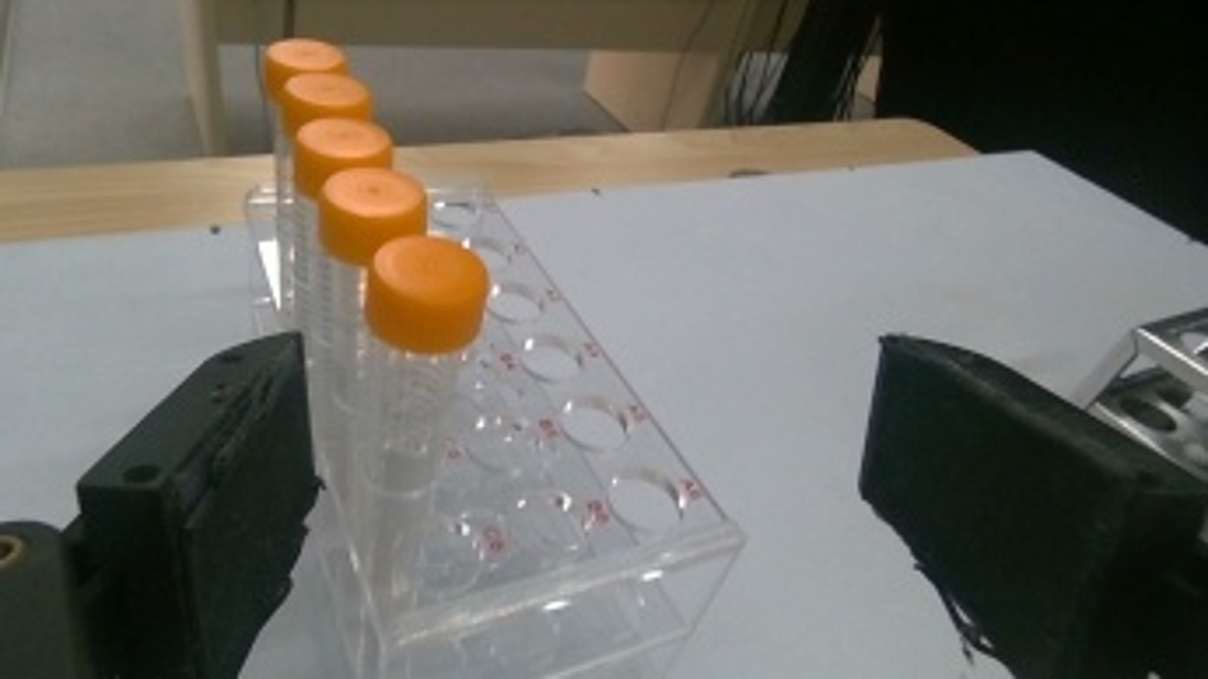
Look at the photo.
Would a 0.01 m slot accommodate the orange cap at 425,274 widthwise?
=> no
